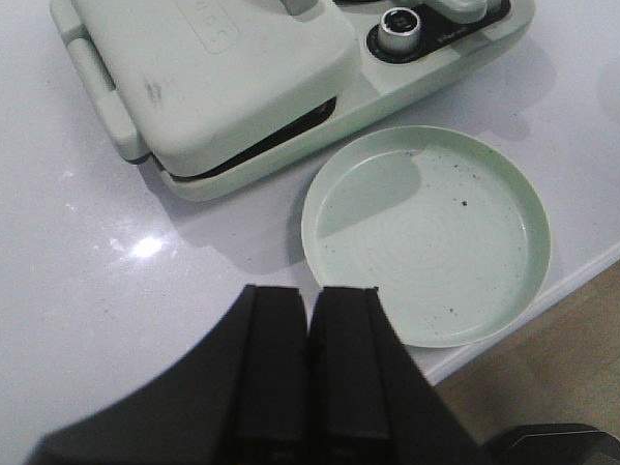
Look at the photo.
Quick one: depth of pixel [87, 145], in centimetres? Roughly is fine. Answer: 46 centimetres
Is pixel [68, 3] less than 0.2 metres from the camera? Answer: nope
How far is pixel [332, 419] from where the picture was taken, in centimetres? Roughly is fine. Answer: 7 centimetres
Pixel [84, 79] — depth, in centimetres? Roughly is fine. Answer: 39 centimetres
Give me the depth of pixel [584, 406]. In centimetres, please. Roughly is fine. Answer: 107 centimetres
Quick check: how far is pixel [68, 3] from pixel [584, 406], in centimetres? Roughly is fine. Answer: 115 centimetres
